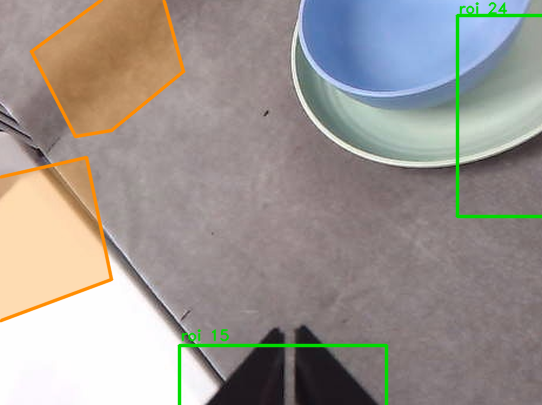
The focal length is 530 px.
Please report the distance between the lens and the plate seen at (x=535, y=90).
30.5 cm
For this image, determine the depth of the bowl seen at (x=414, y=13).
36.7 cm
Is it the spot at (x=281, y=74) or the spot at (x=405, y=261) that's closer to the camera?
The spot at (x=405, y=261)
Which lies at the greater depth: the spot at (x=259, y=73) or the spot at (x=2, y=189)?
The spot at (x=2, y=189)
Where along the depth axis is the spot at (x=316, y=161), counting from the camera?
36.7 cm
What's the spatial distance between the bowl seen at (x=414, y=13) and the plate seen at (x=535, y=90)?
10.5 cm
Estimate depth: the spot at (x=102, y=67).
49.5 cm
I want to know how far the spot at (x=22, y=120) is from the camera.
51.7 cm
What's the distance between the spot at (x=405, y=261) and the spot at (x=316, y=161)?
9.5 cm
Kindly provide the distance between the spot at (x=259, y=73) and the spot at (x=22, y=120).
24.9 cm
